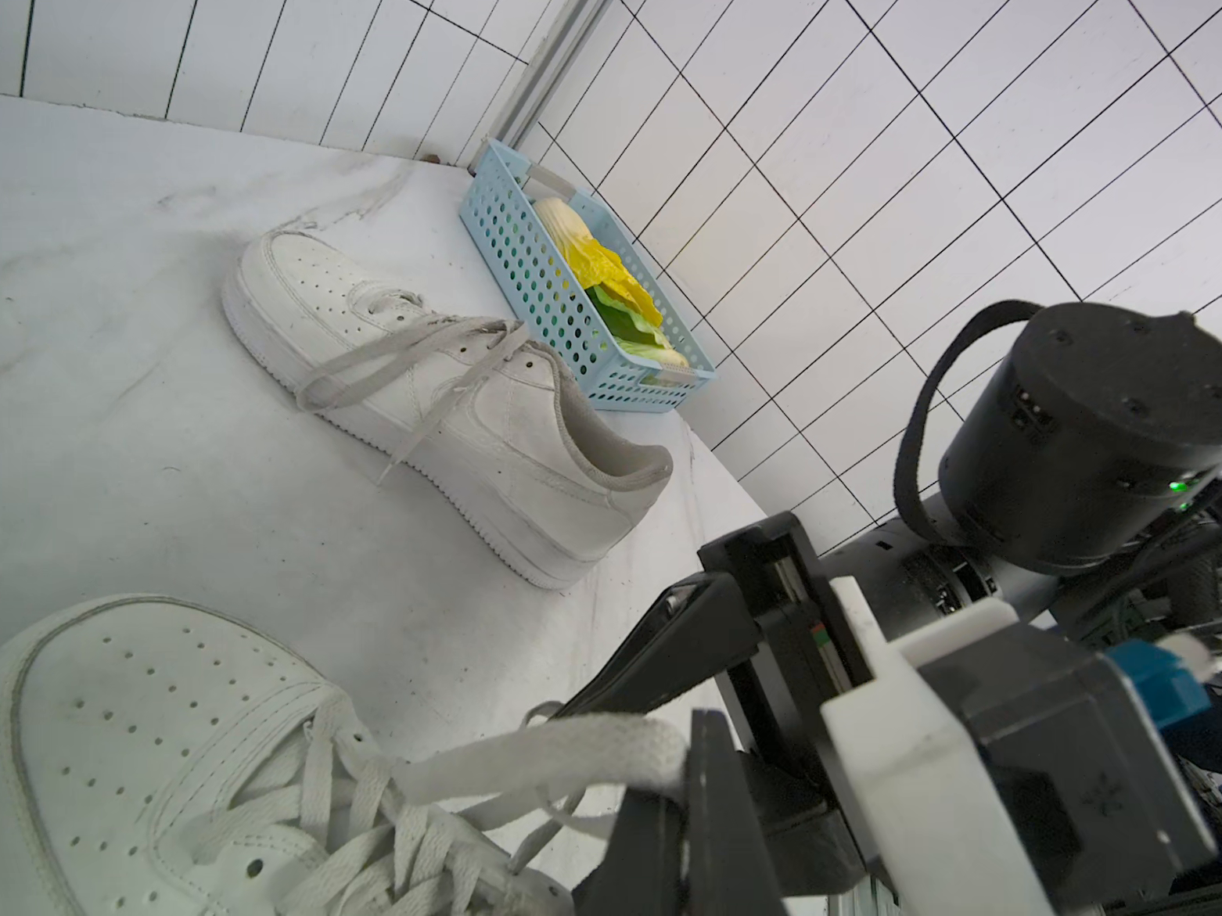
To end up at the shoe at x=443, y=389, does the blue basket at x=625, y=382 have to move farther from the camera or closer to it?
Closer.

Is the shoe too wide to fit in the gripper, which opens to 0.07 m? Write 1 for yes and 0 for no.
1

